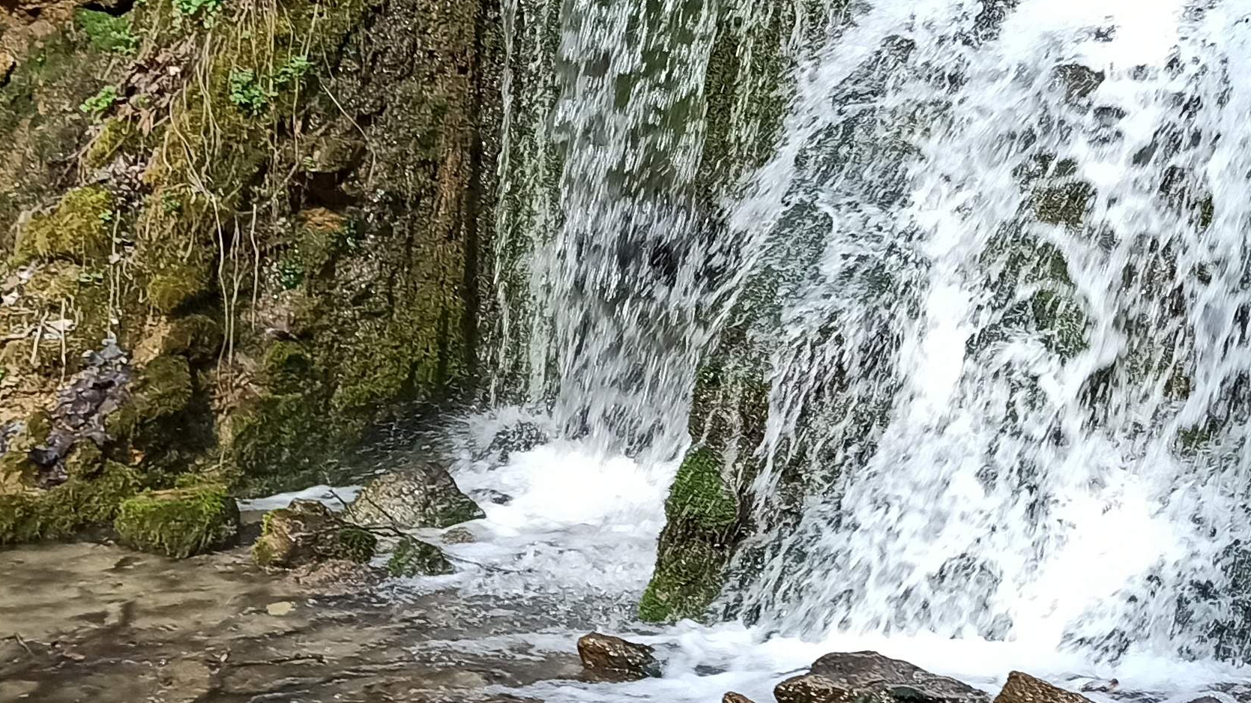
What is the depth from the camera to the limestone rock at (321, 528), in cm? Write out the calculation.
Edges: (252, 548), (376, 540)
True span across the line of sight ≈ 40.2 cm
Span in the image = sqrt((376 - 252)^2 + (548 - 540)^2) = 124 px
Focal length ≈ 1960 px
Depth = focal length * true span / span in the image = 1960 * 40.2 / 124 = 635.4 cm
